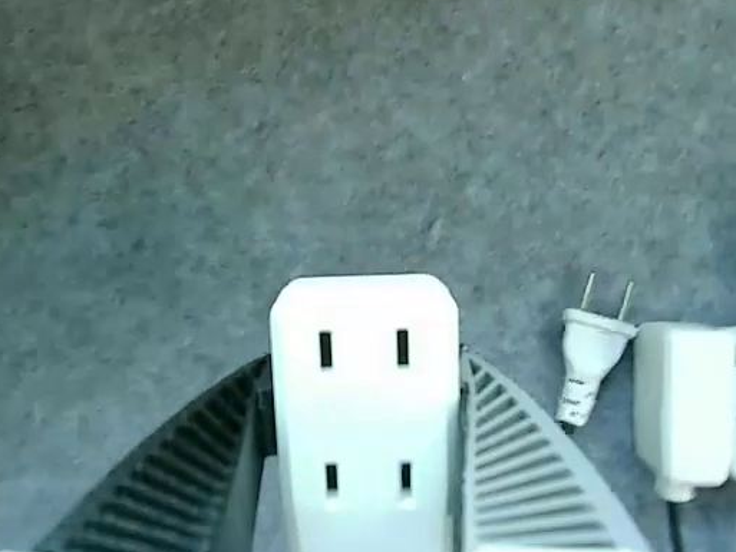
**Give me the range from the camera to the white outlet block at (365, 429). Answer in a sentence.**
The z-distance from the camera to the white outlet block at (365, 429) is 113 mm.

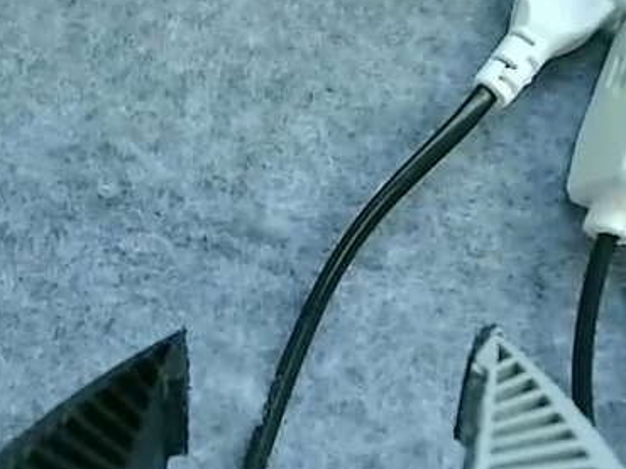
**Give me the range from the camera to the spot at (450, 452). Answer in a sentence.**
The z-distance from the camera to the spot at (450, 452) is 156 mm.

